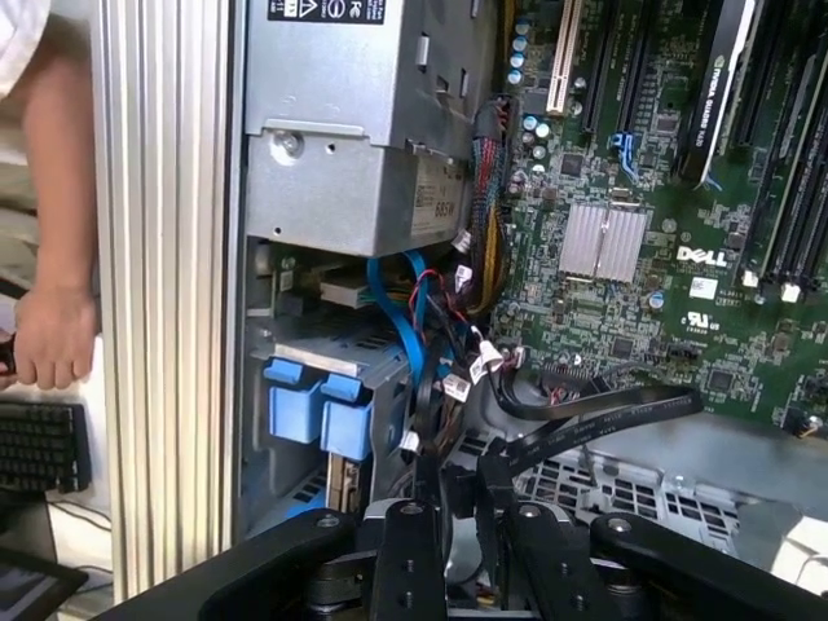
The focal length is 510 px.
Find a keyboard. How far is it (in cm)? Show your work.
Position in the image: (44, 446)
Edge pixels: (45, 403), (45, 490)
Apparent size = 490 - 403 = 87 px
True size: about 12.5 cm
Distance from the camera = focal length * true size / apparent size = 510 * 12.5 / 87 = 73.3 cm
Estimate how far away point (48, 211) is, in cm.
59.1
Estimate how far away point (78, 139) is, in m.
0.586
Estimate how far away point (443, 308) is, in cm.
27.1
